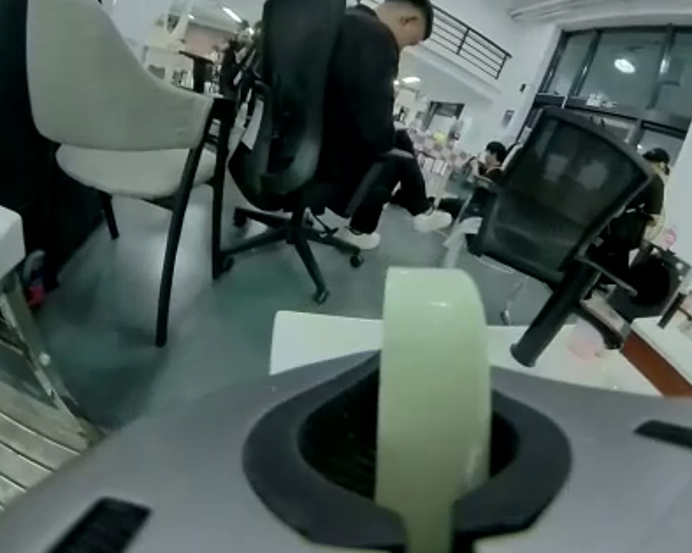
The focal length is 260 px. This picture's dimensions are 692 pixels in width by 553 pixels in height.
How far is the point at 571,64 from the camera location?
3.064 metres

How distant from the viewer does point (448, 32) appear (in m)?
4.000

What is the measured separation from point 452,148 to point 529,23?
6123mm

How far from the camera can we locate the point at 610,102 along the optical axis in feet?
8.012

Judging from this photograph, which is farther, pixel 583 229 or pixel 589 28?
pixel 589 28

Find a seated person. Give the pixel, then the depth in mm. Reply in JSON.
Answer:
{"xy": [366, 106], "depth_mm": 614}

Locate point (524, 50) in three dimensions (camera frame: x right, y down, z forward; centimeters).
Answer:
(399.6, -515.6, 381.2)

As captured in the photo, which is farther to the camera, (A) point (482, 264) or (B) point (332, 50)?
(A) point (482, 264)

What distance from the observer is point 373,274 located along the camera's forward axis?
4.400 feet

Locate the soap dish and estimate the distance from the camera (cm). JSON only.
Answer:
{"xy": [432, 425], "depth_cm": 6.8}

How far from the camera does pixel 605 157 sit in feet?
1.798

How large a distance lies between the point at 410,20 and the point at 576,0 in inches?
236.32

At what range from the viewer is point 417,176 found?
1.190 meters

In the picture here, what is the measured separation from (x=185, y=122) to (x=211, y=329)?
59.6 cm

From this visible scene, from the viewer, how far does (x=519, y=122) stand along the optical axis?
4.347 m

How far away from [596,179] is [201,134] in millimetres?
1170

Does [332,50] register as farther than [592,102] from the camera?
No

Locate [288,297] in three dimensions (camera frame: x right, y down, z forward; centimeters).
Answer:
(-21.7, 8.2, 103.8)

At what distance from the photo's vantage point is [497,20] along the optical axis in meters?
3.743
